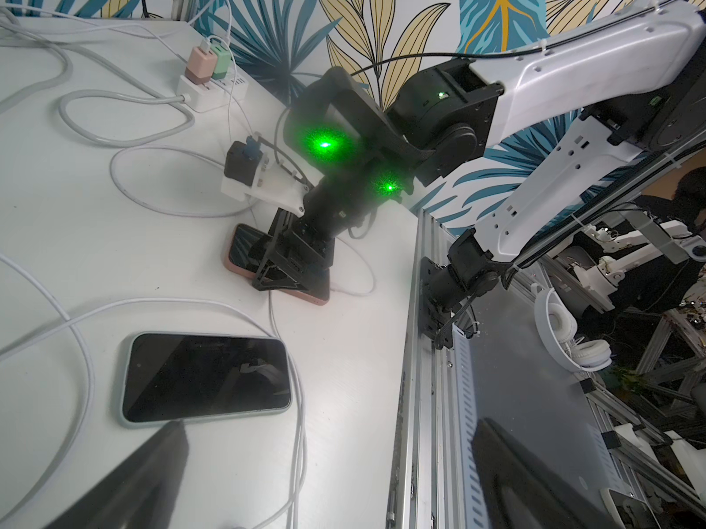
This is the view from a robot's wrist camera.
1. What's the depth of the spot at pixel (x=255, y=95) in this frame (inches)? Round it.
The camera is 25 inches from the spot at pixel (x=255, y=95).
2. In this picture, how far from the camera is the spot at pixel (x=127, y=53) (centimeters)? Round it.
Maybe 46 centimeters.
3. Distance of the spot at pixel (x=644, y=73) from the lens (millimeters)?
Roughly 285 millimeters.
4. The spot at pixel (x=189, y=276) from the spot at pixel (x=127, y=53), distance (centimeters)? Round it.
42 centimeters or so.
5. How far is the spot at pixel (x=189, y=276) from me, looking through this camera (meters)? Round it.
Looks like 0.32 meters.
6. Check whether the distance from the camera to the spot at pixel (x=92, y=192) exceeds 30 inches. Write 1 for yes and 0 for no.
0
